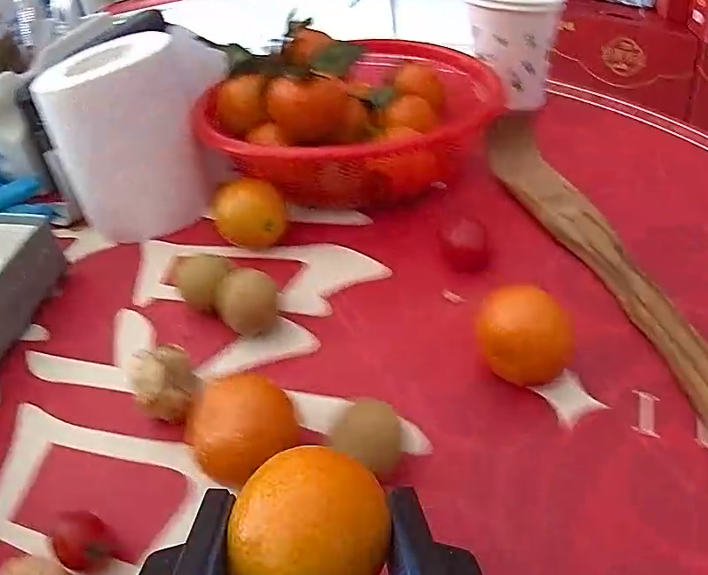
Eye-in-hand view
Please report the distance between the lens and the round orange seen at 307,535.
8.8 cm
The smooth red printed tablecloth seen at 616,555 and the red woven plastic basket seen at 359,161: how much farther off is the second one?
9.0 cm
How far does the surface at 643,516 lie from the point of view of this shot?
15.1 cm
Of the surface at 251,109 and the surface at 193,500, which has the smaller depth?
The surface at 193,500
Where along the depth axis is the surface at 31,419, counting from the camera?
20.1 cm
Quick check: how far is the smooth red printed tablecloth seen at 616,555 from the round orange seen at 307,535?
11.4 cm
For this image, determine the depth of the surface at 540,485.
16.4 cm
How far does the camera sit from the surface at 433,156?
25.4 cm
